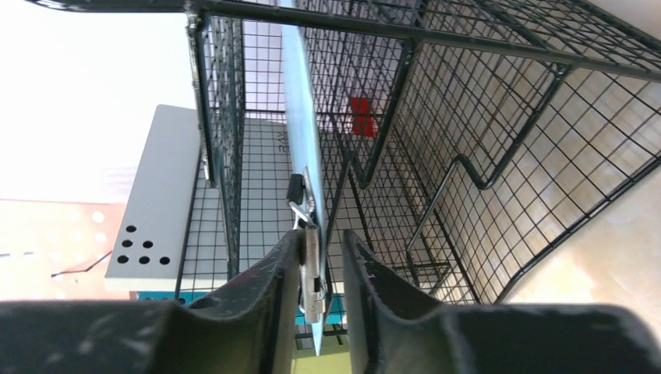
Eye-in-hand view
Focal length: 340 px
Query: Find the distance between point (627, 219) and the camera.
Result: 17.8 cm.
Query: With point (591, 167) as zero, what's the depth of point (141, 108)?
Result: 32.6 cm.
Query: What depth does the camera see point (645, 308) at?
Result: 17.2 cm.
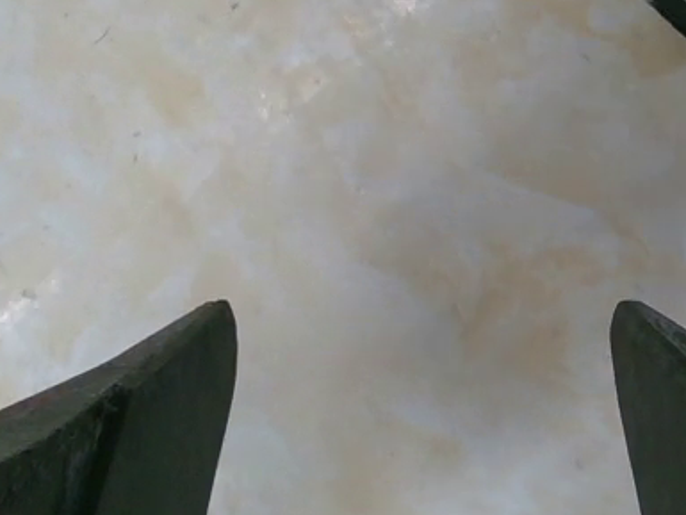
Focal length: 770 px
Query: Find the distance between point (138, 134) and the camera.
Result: 21.3 cm.
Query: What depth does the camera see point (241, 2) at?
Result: 19.6 cm.
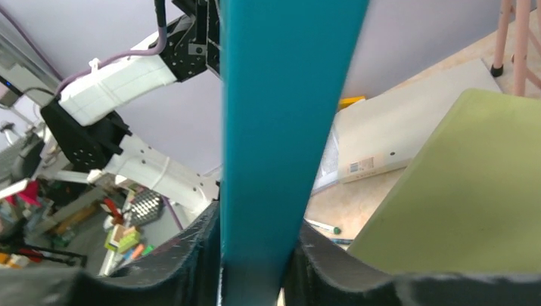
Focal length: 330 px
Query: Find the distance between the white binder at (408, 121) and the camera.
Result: 68.1 cm.
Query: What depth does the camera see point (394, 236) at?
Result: 32.1 cm.
